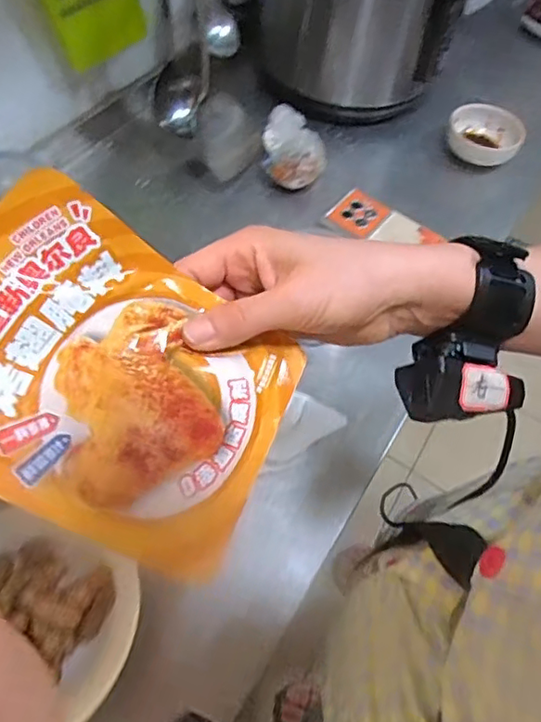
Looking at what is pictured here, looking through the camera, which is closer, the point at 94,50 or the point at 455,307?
the point at 455,307

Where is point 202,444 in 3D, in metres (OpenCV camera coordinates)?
(-0.029, 0.034, 0.254)

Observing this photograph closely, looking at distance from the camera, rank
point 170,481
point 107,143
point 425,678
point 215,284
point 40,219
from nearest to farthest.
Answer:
point 40,219, point 170,481, point 215,284, point 425,678, point 107,143

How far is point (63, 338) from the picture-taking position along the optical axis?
23.4 centimetres

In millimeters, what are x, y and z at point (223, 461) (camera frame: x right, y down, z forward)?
(-20, 41, 257)

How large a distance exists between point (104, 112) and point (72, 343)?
1.925 ft

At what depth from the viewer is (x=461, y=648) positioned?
284mm

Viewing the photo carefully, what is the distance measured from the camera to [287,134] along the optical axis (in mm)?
630

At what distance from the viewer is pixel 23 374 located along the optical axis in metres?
0.227

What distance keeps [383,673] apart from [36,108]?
632 mm

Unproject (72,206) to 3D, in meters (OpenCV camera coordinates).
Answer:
(-0.079, -0.062, 0.226)

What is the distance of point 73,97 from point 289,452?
0.493 metres

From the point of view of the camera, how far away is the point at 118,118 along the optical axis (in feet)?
2.366

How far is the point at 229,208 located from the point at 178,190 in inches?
2.66

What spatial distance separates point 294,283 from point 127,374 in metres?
0.081

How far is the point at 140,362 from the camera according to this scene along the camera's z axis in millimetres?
245

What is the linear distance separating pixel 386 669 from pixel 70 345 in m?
0.276

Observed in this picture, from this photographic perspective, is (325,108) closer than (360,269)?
No

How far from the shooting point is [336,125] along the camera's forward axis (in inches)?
29.16

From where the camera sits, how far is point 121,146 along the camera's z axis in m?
0.711

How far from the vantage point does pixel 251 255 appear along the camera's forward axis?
0.266 meters

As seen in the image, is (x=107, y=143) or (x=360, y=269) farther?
(x=107, y=143)

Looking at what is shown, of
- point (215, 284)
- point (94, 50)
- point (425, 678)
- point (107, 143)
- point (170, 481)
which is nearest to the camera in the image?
point (170, 481)
